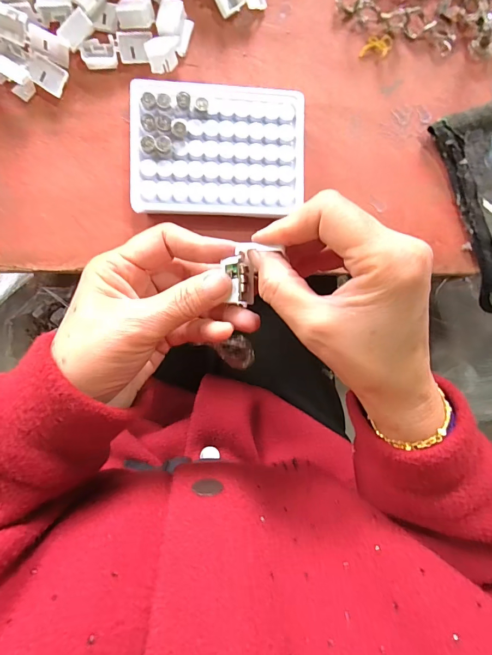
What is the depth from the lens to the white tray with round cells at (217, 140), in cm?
28.2
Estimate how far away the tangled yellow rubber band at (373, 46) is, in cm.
30.6
